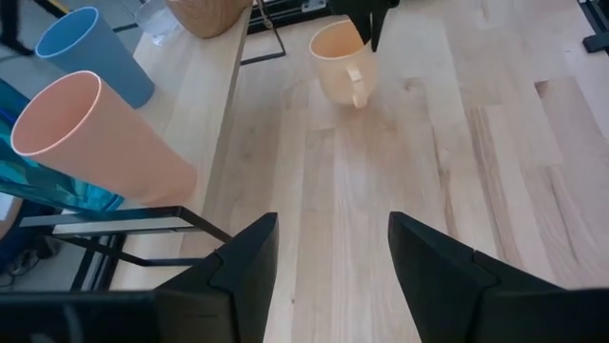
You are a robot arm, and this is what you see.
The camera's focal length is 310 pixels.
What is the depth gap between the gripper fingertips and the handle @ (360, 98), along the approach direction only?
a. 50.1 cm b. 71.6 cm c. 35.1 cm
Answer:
c. 35.1 cm
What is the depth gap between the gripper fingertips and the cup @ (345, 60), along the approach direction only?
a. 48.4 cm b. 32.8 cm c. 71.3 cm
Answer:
b. 32.8 cm
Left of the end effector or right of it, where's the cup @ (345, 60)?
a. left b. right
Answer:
b. right
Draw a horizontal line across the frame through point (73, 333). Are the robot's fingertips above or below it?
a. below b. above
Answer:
b. above
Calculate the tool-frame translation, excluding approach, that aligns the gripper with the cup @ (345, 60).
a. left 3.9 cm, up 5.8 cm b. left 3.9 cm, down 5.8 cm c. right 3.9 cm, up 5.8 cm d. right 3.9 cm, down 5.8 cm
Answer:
c. right 3.9 cm, up 5.8 cm
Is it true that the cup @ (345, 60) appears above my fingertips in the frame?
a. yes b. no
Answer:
a. yes
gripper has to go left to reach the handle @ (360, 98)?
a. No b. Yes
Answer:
a. No
